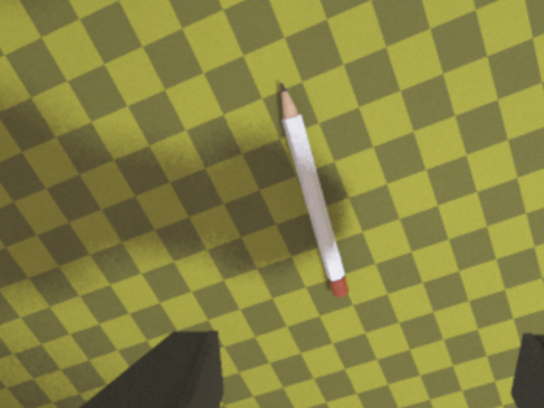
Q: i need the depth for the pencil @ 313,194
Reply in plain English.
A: The depth of the pencil @ 313,194 is 17.5 centimeters.
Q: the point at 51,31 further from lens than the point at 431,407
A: No.
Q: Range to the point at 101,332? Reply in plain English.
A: The photo places the point at 101,332 at a depth of 22.3 centimeters.
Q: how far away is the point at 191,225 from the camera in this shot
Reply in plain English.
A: Seen from the camera, the point at 191,225 lies at a depth of 19.5 centimeters.
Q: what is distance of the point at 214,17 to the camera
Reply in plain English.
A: Measured from the camera, the point at 214,17 is 16.3 centimeters away.
